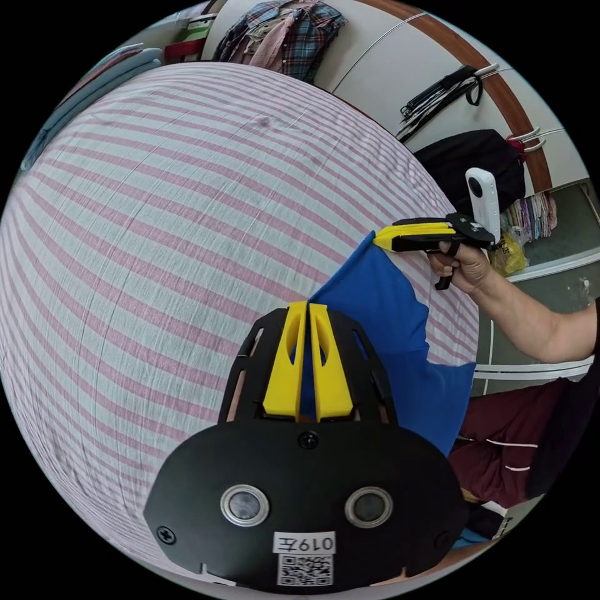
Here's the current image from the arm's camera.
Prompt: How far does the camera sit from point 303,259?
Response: 21.0 centimetres

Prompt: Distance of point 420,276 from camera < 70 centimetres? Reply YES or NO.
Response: YES

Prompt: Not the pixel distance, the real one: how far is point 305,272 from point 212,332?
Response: 12.5 centimetres

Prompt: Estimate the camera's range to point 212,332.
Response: 16.1 centimetres

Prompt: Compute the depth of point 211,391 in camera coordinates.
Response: 15.3 centimetres

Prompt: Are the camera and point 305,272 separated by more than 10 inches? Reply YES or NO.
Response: NO

